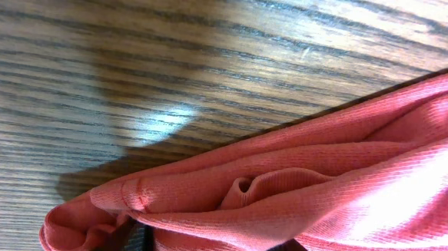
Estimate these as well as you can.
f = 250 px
Operator: how much to nudge the hand left or right for the red cloth located at (334,183)
Answer in inches.
Robot: right by 1.3 inches
Operator: Homework: given the wrist camera view, must the robot's hand move up or down to point directly at the red cloth located at (334,183)?
Robot: up
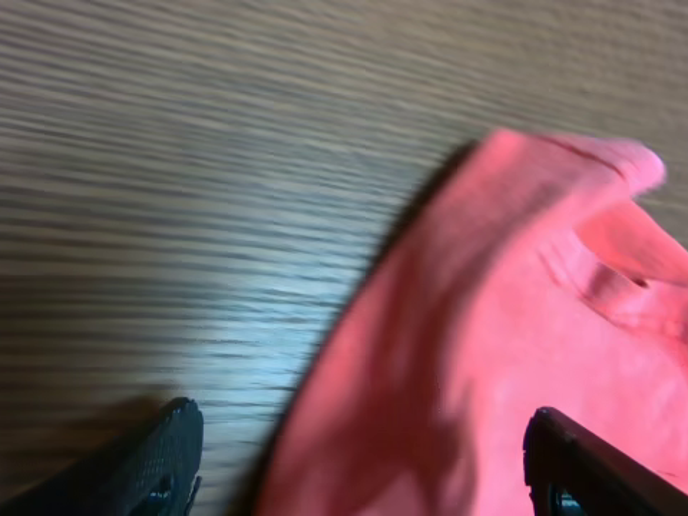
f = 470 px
Operator: how much to nudge the hand left or right for the red cloth located at (535,303)
Answer in inches.
Robot: right by 1.9 inches
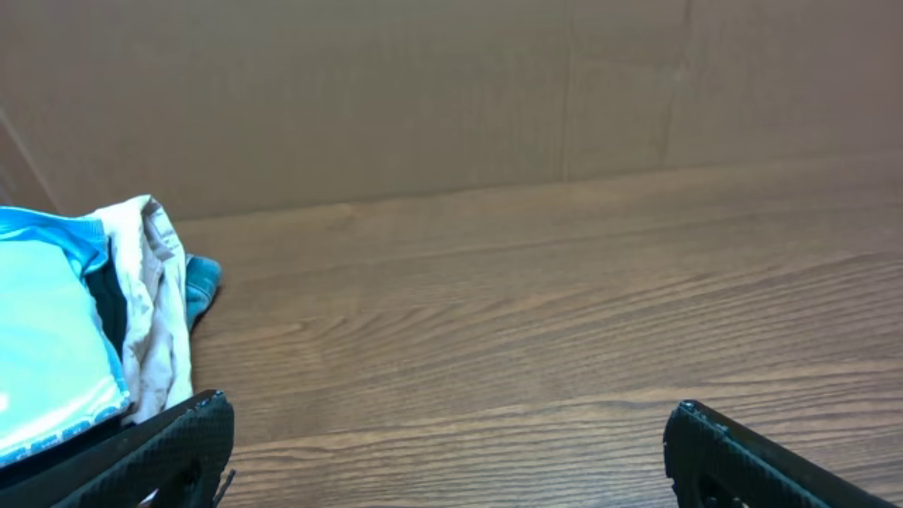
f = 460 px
Operator: how much to nudge the hand left or right for the blue cloth located at (64,392)
Answer in inches.
Robot: left by 7.3 inches
